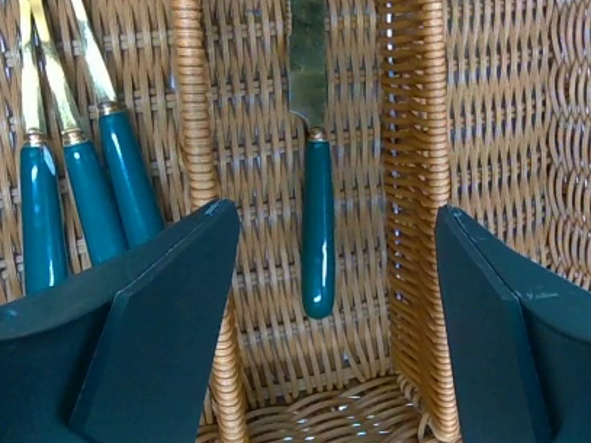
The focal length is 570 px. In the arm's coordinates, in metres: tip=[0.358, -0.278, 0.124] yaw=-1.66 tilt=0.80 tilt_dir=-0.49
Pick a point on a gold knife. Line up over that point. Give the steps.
Gold knife: pixel (308, 16)
Spot straight below the gripper: (253, 155)
Gap right in the image ≈ 0.022 m
Gap up in the image ≈ 0.057 m
Image right, in the arm's axes = (cos(yaw), sin(yaw)) = (cos(-1.66), sin(-1.66)) = (-0.089, -0.996)
Image up, in the arm's axes = (-sin(yaw), cos(yaw)) = (0.996, -0.089)
Move = gap right · image right + gap up · image up = 0.022 · (-0.089, -0.996) + 0.057 · (0.996, -0.089) = (0.055, -0.027) m
Target = tip + move = (0.358, -0.278) + (0.055, -0.027) = (0.413, -0.305) m
Distance to move = √(0.055² + (-0.027)²) = 0.061 m
Lined up to begin with (within 0.02 m)? 0.061 ≥ 0.02, so no
